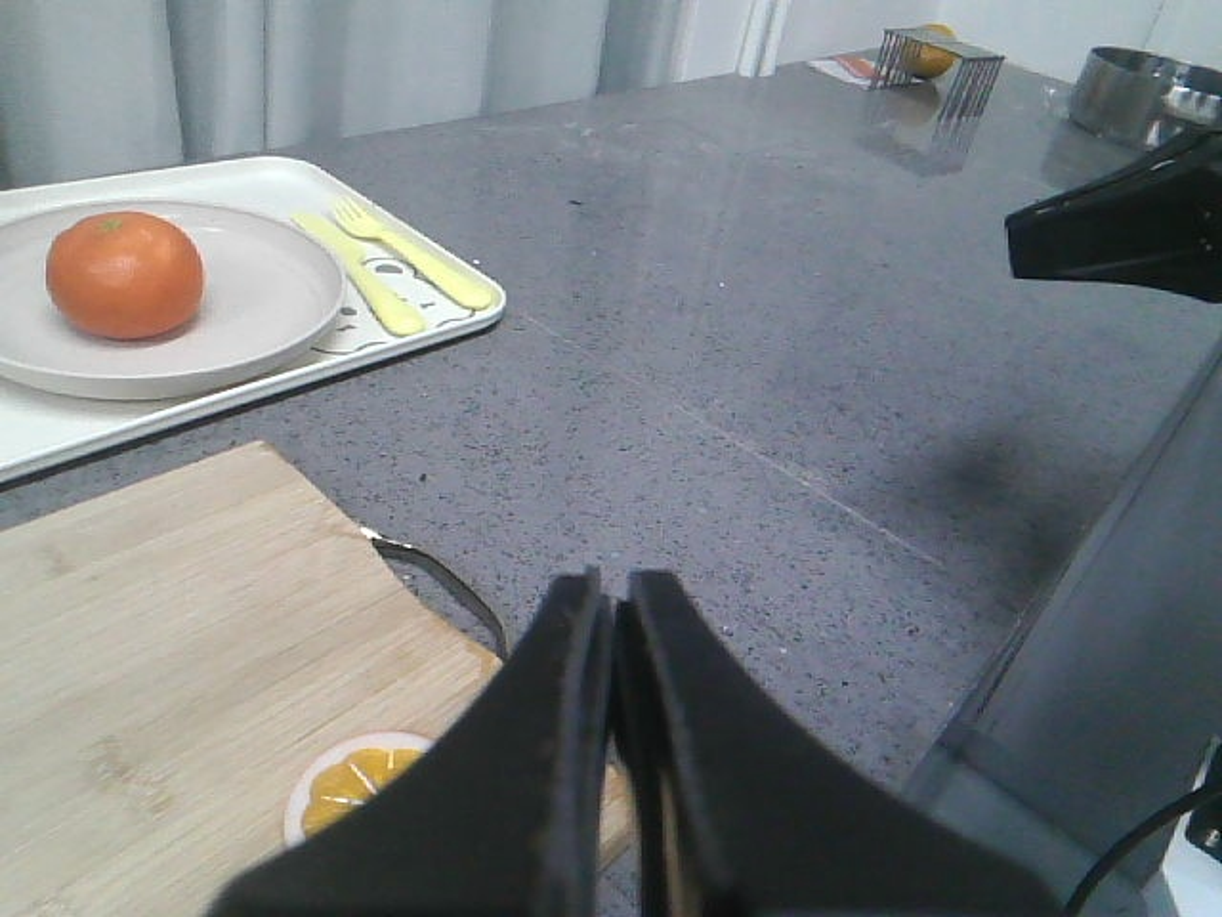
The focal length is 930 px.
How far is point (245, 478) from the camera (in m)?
0.405
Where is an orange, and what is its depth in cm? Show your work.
Position in the image: (125, 272)
Opposite edges: (125, 213), (125, 339)
Size in pixels = 339 - 213 = 126 px
Actual size: about 6.4 cm
Depth = focal length * actual size / size in pixels = 930 * 6.4 / 126 = 47.2 cm
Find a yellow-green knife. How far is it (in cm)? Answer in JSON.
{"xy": [396, 314], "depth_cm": 55.4}
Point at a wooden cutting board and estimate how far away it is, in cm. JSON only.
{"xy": [205, 629], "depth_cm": 33.6}
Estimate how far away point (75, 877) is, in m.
0.260
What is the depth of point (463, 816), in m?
0.067
